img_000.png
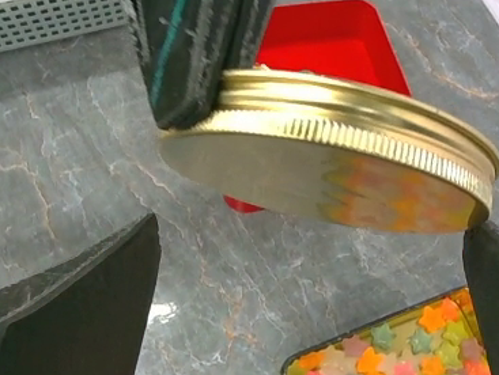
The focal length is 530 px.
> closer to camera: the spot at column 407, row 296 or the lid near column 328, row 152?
lid near column 328, row 152
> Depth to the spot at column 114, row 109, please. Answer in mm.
528
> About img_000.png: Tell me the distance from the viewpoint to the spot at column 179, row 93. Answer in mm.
103
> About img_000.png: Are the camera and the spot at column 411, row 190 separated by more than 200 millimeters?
no
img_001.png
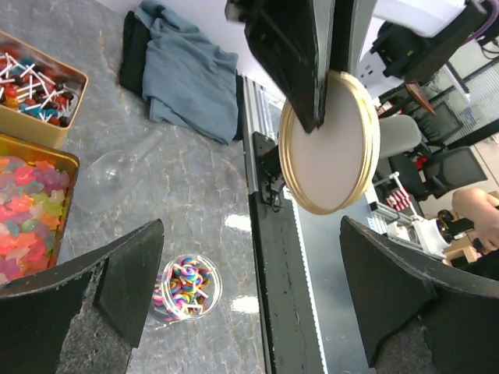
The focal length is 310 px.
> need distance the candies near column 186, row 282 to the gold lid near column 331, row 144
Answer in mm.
315
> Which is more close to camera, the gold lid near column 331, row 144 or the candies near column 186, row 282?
gold lid
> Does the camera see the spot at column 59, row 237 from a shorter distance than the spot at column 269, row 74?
no
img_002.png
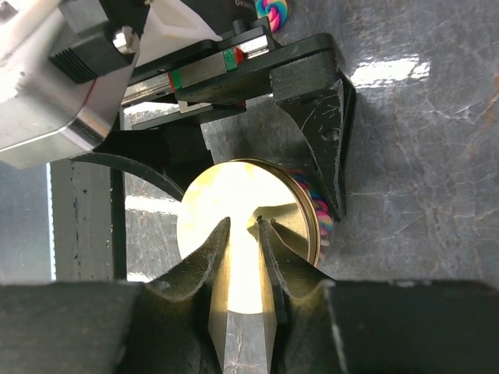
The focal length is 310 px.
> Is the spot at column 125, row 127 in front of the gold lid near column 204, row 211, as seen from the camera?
no
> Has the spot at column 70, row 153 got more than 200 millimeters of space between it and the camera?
no
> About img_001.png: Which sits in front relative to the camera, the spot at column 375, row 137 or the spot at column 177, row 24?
spot at column 375, row 137
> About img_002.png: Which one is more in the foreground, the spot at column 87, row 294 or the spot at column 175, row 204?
spot at column 87, row 294
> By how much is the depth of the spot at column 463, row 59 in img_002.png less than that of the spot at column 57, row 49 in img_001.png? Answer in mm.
333
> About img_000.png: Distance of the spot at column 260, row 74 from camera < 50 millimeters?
no
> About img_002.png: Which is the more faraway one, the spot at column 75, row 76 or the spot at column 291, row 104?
spot at column 291, row 104
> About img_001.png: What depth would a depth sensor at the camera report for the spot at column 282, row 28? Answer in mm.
177
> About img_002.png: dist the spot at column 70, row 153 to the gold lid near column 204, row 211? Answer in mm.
91
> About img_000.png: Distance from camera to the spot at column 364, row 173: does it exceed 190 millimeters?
no
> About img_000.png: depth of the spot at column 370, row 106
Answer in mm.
93
